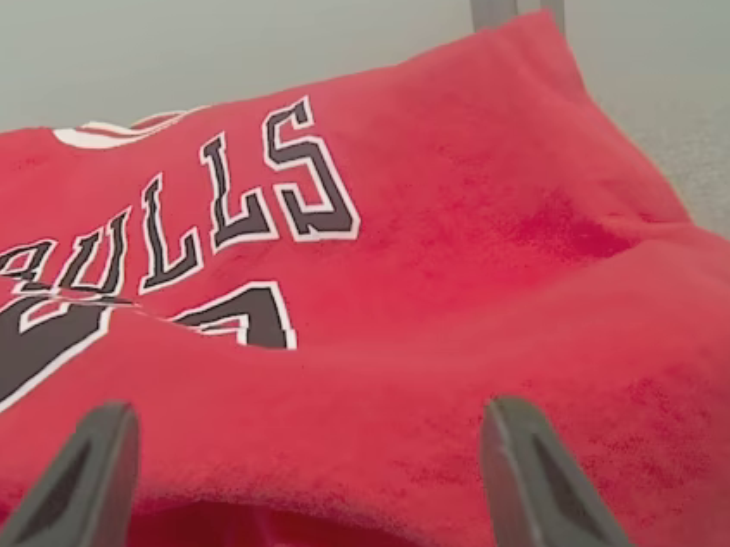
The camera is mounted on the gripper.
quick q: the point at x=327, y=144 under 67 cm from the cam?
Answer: yes
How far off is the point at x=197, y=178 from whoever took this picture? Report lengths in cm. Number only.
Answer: 31.2
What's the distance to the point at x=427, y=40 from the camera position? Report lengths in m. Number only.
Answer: 0.727
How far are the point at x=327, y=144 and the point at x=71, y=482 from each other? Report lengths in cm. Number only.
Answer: 20.6
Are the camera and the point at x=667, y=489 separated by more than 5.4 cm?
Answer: yes
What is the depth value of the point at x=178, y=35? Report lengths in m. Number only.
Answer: 0.763
